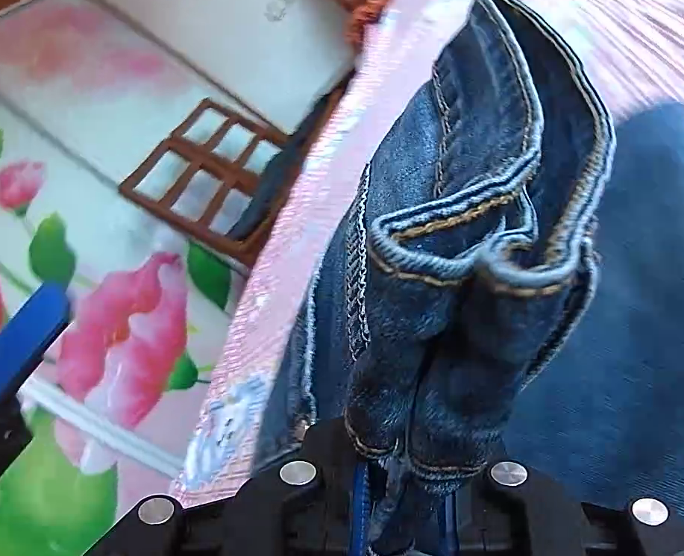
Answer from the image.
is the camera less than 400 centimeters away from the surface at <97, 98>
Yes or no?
Yes.
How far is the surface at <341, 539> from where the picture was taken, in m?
Around 0.067 meters.
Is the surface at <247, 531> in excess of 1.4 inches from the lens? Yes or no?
Yes.
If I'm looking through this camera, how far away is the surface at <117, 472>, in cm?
The camera is 112.3 centimeters from the surface at <117, 472>.
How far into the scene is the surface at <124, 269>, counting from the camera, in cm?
Roughly 146.9 centimeters.
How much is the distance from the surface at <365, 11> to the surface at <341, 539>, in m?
Roughly 1.543 meters.
